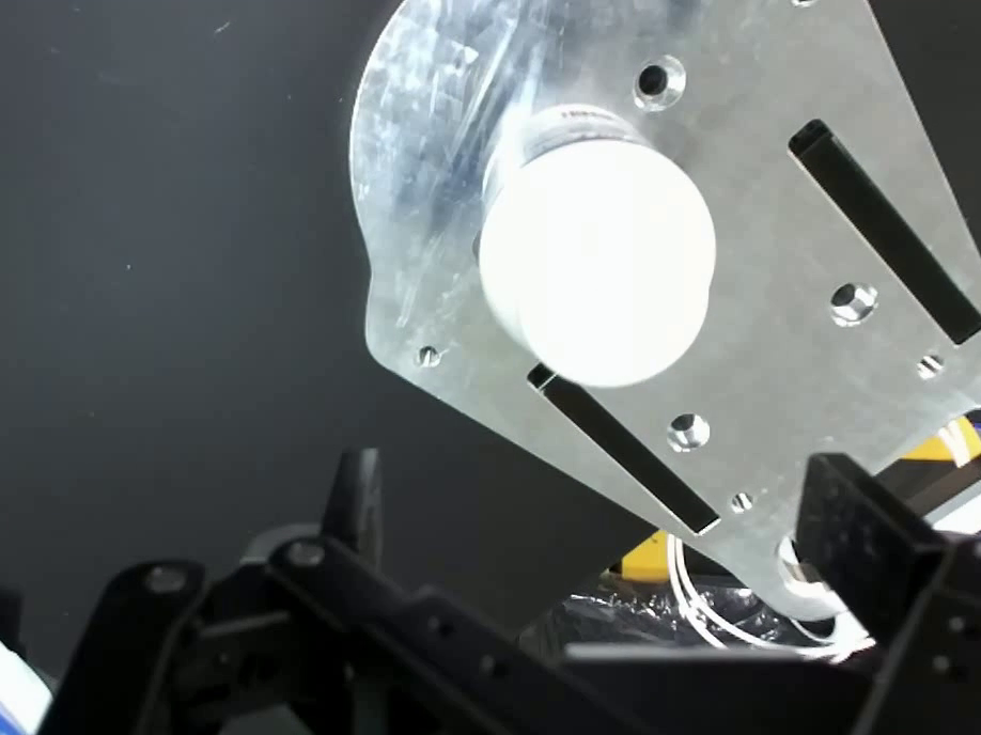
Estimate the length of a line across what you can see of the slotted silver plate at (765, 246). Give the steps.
True size ≈ 17.7 cm
Opposite edges: (438, 398), (935, 153)
Apparent size = √((935 - 438)² + (398 - 153)²) = 554 px
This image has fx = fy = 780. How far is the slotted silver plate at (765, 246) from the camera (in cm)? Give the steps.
Distance = focal length × true size / apparent size = 780 × 17.7 / 554 = 24.9 cm
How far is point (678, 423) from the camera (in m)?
0.295
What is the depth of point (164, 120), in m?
0.267
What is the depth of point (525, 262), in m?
0.179
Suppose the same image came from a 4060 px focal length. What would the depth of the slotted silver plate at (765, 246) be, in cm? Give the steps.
Distance = focal length × true size / apparent size = 4060 × 17.7 / 554 = 129.7 cm
